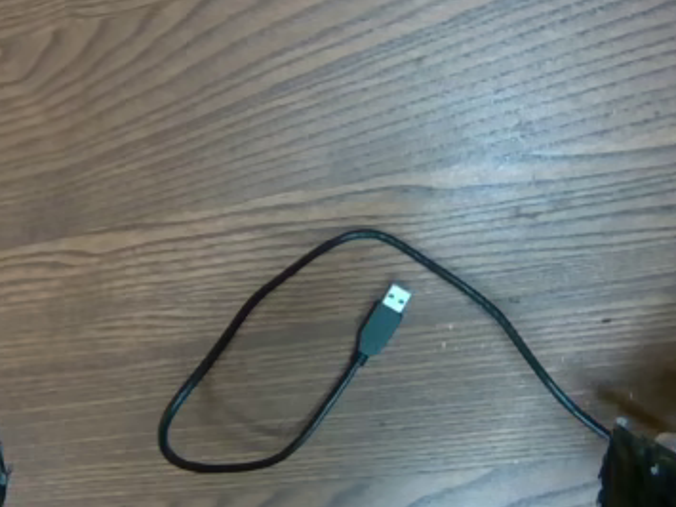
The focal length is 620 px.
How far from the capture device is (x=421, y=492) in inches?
13.52

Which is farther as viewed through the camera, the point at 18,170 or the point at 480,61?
the point at 18,170

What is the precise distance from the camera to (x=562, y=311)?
0.330 meters

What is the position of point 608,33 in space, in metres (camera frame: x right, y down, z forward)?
(0.139, -0.113, 0.321)

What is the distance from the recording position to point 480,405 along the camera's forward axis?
1.108ft

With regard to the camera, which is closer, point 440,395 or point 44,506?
point 440,395

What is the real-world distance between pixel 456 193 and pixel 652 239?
0.102m

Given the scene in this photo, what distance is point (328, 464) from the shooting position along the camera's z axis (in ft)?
1.142

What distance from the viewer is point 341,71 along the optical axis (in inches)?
13.24

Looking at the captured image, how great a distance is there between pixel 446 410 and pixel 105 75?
0.270m

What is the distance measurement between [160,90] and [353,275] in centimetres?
15.2

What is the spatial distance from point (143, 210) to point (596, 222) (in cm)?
24.8

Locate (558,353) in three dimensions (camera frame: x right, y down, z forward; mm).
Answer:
(116, 53, 332)

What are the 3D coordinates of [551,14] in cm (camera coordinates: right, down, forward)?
(11.1, -12.4, 32.3)

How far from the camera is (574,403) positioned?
332 mm

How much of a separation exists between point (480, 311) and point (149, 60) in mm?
232

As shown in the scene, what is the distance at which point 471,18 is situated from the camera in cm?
32.8

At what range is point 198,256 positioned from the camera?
35.0 centimetres

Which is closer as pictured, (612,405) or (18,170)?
(612,405)

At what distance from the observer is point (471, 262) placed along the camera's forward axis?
1.096 feet

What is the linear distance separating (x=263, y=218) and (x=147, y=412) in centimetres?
13.3
